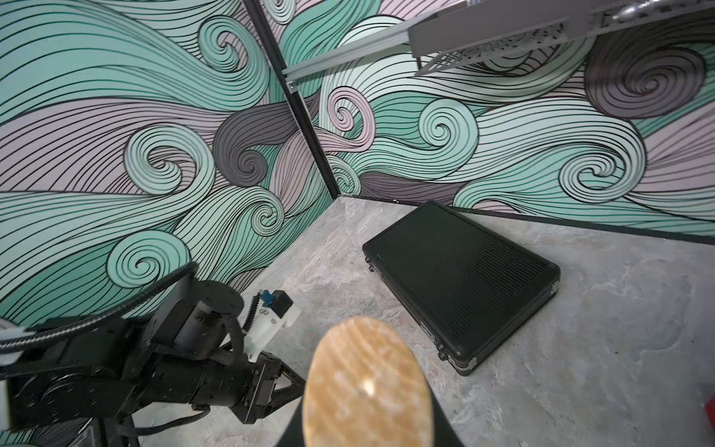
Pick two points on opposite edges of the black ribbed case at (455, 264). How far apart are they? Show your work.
Physical size: about 30.0 cm
Endpoints: (408, 214), (515, 329)
Size in pixels = sqrt((515 - 408)^2 + (329 - 214)^2) = 157 px
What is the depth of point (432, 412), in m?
0.071
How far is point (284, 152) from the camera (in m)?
0.806
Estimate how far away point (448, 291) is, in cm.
40.9
